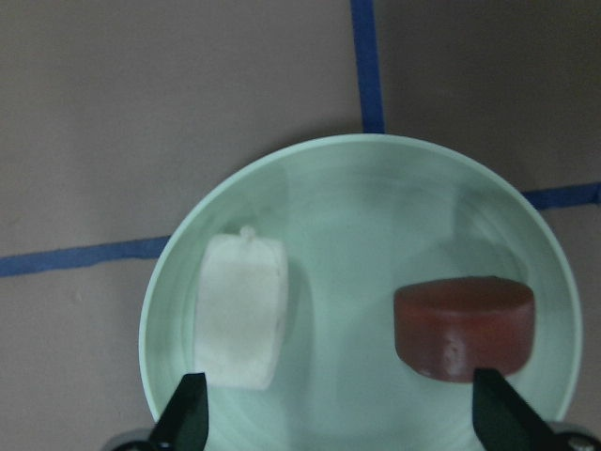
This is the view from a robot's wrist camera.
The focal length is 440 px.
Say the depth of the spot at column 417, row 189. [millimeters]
199 millimeters.
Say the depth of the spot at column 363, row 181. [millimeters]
199 millimeters.
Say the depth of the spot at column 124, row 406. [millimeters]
233 millimeters.
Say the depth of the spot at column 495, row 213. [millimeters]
194 millimeters.
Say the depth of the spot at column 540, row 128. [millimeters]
204 millimeters.
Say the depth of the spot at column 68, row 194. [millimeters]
208 millimeters.
